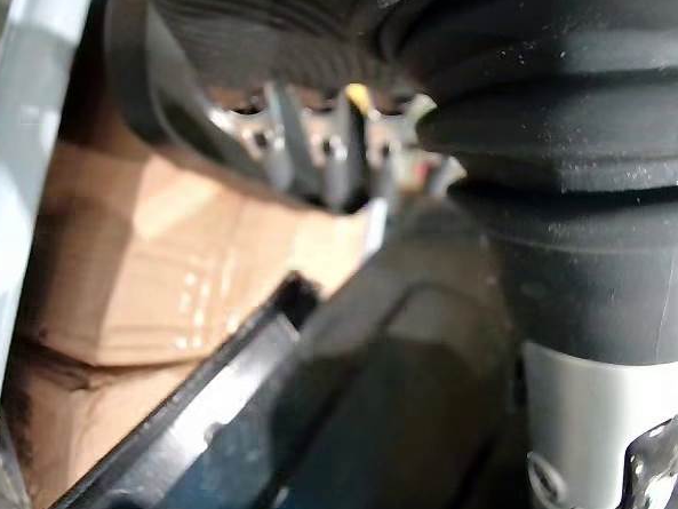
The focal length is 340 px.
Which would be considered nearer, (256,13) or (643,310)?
(643,310)

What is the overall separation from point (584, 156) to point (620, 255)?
0.015 meters

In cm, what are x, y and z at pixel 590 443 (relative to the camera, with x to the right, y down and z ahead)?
(4.6, 3.5, 6.2)

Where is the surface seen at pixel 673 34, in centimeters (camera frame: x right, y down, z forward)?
(4.0, -2.6, 4.1)

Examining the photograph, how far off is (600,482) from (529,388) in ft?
0.098

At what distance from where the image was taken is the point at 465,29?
52 millimetres

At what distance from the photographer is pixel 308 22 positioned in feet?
0.233

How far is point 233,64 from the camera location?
92 millimetres

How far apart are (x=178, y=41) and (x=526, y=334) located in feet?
0.328

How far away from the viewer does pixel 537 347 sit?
6.5cm

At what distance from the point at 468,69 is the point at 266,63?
56mm

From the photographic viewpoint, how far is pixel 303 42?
80mm

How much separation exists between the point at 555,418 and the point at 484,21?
6.8 cm

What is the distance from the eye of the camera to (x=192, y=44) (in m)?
0.083

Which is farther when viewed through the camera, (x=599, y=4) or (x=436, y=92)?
(x=436, y=92)

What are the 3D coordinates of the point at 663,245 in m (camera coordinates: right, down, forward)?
(0.043, -0.001, 0.045)

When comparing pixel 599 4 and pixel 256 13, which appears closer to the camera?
pixel 599 4

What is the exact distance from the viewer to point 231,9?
0.229 ft

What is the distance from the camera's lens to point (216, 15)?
7.2 cm

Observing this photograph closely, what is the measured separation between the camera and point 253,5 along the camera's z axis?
6.7cm
